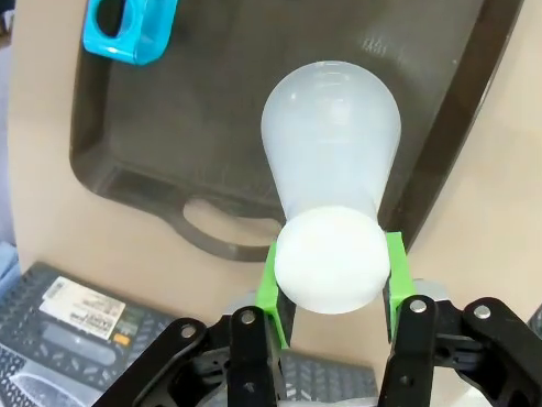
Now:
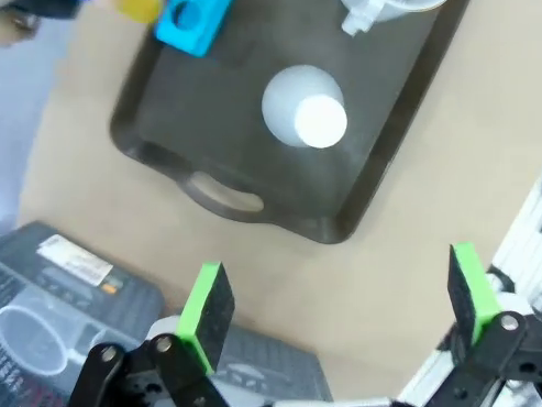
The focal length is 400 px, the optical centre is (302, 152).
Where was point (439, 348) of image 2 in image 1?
hidden
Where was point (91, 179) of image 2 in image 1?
[78, 217]
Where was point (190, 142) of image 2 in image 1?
[177, 165]
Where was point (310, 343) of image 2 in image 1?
[363, 358]
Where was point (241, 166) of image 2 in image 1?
[248, 187]
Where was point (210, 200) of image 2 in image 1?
[213, 240]
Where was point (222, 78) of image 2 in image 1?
[199, 77]
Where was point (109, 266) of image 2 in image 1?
[121, 306]
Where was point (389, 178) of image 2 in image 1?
[452, 178]
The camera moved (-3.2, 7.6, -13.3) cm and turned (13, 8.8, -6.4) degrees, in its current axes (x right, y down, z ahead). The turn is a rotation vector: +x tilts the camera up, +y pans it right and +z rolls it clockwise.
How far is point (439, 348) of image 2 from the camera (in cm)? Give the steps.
Match in image 1: hidden, so can't triangulate
Depth by eye ≈ 63.9 cm
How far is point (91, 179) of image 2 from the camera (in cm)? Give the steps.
Match in image 1: (78, 217)
Lens distortion: too large to triangulate
Depth by eye ≈ 41.9 cm
